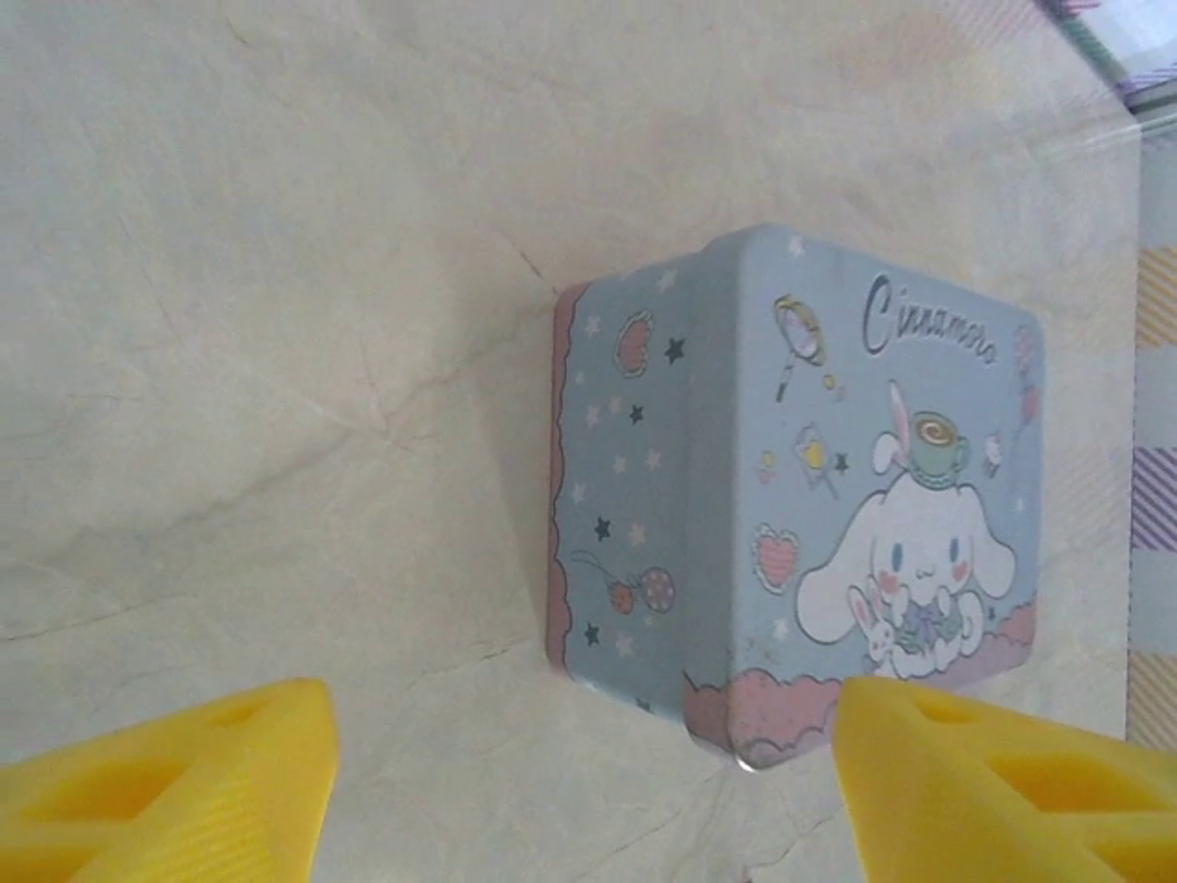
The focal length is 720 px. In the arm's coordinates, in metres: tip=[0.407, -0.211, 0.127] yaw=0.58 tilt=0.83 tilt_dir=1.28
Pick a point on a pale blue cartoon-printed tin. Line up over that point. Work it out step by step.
Pale blue cartoon-printed tin: at (799, 427)
Going straight down, the gripper lands at: (298, 605)
Error right in the image ≈ 0.092 m
Error up in the image ≈ 0.042 m
Image right, in the arm's axes = (cos(yaw), sin(yaw)) = (cos(0.58), sin(0.58)) = (0.836, 0.548)
Image up, in the arm's axes = (-sin(yaw), cos(yaw)) = (-0.548, 0.836)
Move = error right × image right + error up × image up = 0.092 × (0.836, 0.548) + 0.042 × (-0.548, 0.836) = (0.054, 0.086) m
Goal = tip + move = (0.407, -0.211) + (0.054, 0.086) = (0.461, -0.125) m
Length of the move = √(0.054² + 0.086²) = 0.102 m
Lined up already (within 0.02 m)? 0.102 ≥ 0.02, so no
